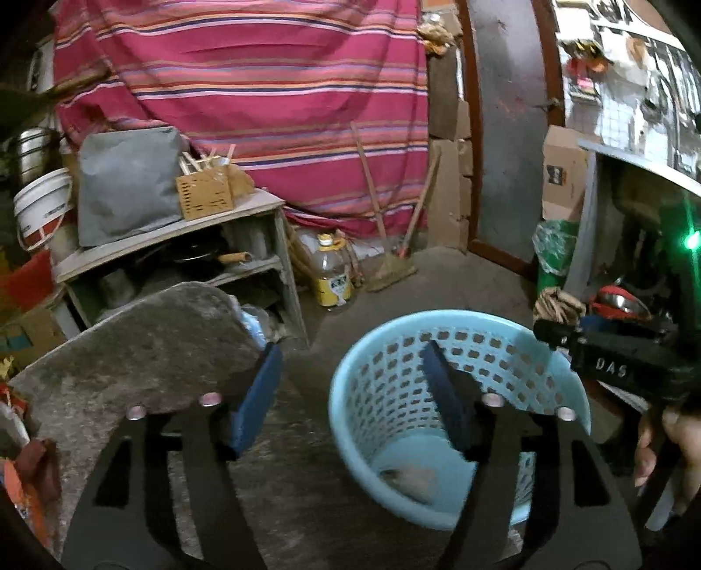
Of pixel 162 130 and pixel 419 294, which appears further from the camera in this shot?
pixel 419 294

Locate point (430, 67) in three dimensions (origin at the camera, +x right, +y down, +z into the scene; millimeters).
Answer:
(479, -1285, 1215)

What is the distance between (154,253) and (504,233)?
5.538 feet

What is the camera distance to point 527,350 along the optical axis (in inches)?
10.36

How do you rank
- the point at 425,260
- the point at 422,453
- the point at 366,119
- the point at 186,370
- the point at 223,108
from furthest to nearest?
the point at 425,260
the point at 366,119
the point at 223,108
the point at 422,453
the point at 186,370

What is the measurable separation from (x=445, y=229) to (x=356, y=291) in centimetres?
76.0

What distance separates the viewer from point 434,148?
4.690ft

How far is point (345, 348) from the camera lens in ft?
3.247

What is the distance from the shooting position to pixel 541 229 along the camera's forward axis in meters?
0.804

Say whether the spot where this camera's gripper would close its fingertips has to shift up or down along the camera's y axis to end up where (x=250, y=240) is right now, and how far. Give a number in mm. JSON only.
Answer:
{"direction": "up", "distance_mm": 160}

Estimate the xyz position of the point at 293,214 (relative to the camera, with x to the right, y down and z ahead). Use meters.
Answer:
(-0.262, -0.300, 1.190)

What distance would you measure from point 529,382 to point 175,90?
1.291 metres

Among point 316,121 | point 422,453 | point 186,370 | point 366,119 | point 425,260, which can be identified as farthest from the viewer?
point 425,260

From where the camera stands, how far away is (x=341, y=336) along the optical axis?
1045 mm

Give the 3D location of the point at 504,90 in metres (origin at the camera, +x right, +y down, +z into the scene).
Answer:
(0.808, -0.994, 0.991)

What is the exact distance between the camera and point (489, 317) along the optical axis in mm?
295

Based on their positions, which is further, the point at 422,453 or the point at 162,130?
the point at 162,130

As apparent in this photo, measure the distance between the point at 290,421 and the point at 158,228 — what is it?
730mm

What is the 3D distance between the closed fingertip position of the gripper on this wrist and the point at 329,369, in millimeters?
828

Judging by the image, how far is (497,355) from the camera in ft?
0.971

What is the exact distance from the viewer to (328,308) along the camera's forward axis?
1.193m

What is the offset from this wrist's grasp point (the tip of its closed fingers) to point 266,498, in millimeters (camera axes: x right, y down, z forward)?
(-60, 120, 8)

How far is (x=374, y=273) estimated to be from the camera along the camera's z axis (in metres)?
1.369

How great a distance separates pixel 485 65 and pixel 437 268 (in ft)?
4.050

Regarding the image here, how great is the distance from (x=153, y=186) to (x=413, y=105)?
1.318m

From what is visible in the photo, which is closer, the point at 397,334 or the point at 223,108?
the point at 397,334

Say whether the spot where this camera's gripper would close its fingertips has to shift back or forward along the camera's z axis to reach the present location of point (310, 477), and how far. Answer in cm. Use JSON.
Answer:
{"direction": "forward", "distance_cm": 2.5}
